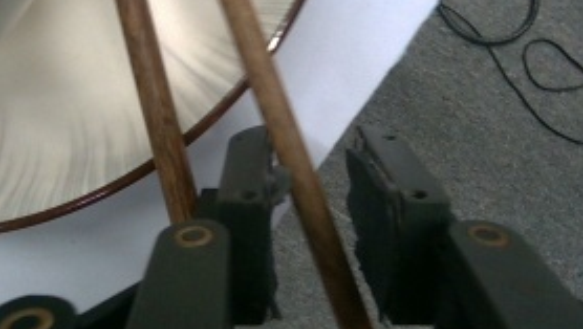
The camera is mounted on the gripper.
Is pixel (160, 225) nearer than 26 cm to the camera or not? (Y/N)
Y.

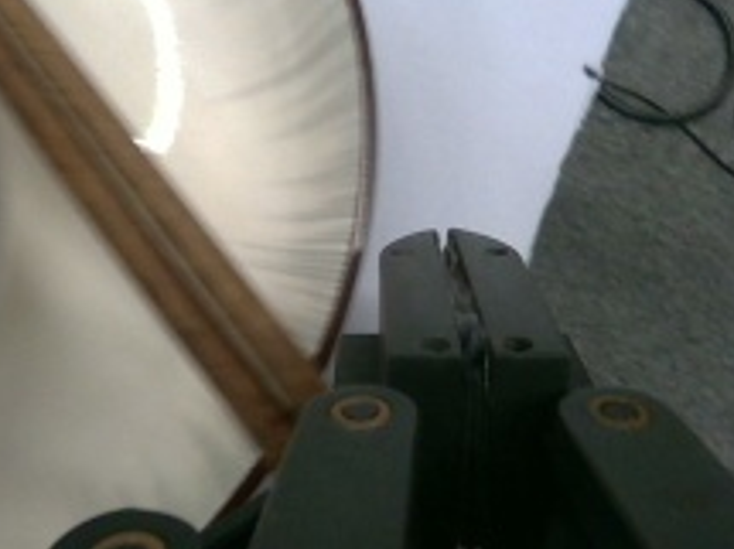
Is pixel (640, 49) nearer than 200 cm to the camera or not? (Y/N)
Y.

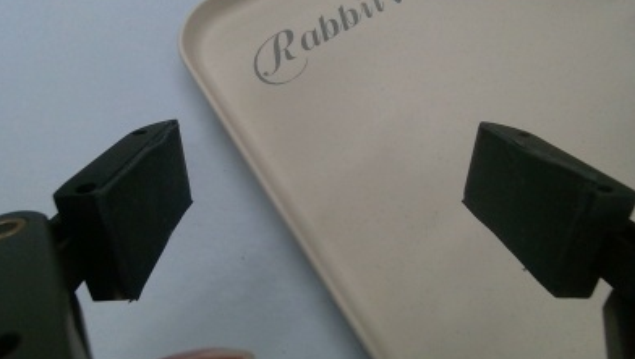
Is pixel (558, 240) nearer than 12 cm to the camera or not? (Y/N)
Y.

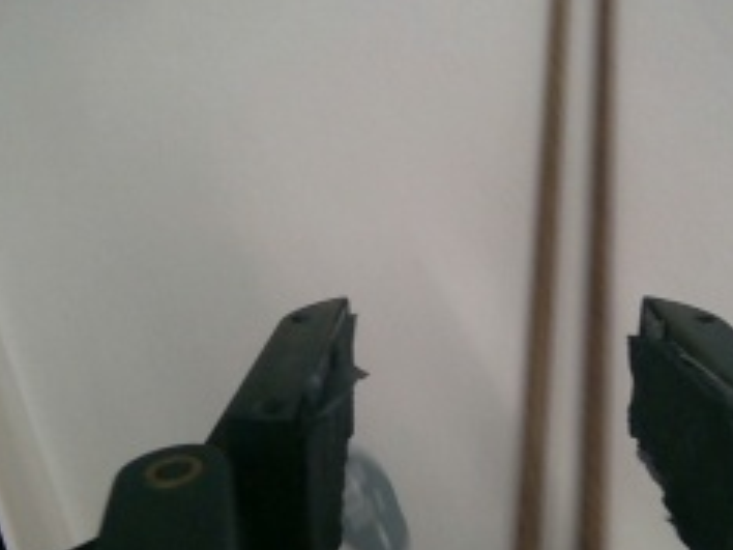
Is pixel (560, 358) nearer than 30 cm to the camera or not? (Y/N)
Y.

